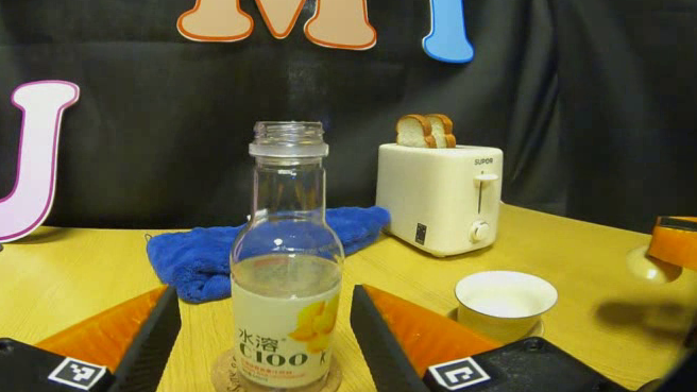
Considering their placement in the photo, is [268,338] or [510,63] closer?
[268,338]

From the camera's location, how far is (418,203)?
0.467 m

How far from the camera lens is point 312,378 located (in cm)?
18.0

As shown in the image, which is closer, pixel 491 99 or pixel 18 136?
pixel 18 136

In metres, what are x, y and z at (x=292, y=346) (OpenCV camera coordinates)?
(-0.024, 0.091, 0.162)

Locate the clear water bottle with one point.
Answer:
(285, 265)

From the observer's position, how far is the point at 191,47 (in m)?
0.428

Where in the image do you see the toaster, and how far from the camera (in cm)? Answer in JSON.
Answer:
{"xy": [439, 196], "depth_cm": 43.0}

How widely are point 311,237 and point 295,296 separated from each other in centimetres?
3.3

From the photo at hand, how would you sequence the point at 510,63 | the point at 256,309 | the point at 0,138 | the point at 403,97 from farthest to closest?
1. the point at 510,63
2. the point at 403,97
3. the point at 0,138
4. the point at 256,309

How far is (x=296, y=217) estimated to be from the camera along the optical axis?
0.161 meters

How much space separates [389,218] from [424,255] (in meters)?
0.096

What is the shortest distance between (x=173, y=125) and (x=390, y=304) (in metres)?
0.451

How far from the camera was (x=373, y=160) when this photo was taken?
24.95 inches

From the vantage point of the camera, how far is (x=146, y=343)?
9.6cm

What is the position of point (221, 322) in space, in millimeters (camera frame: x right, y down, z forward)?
(-107, 136, 277)

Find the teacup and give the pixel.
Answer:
(505,299)

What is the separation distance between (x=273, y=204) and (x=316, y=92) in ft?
1.441

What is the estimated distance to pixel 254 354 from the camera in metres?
0.166

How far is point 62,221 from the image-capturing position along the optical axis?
0.406 metres
